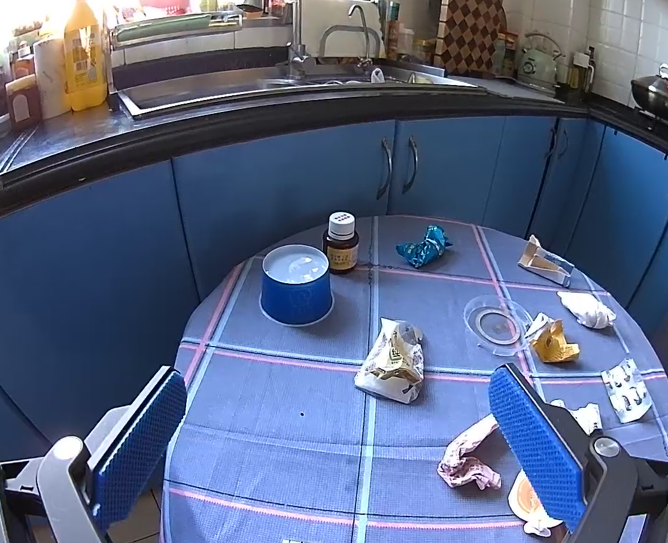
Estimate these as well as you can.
Query: What is the depth value of the spot at pixel column 343, row 236?
Result: ~43.7 cm
Query: Measure the spot at pixel column 361, row 67 to the spot at pixel column 494, row 44, straight line.
Result: ~63.3 cm
Query: Figure out the depth difference between the spot at pixel column 494, row 44 and the closer spot at pixel column 160, row 154
Result: ~73.5 cm
Query: Can you tell if the spot at pixel column 433, row 247 is more than 100 cm away from the camera?
Result: no
Query: Which is nearer to us in this shot, the spot at pixel column 166, row 174 or the spot at pixel column 378, row 14?
Result: the spot at pixel column 166, row 174
Query: How far apart, point to point, are the spot at pixel column 378, row 14 and the spot at pixel column 433, row 247?
Result: ~89.8 cm
Query: If you stretched a string from the spot at pixel column 343, row 236 straight to the spot at pixel column 166, row 174, how long would it be?
Result: ~23.3 cm
Query: What's the depth of the spot at pixel column 361, row 67 in this frame?
Result: ~95.4 cm
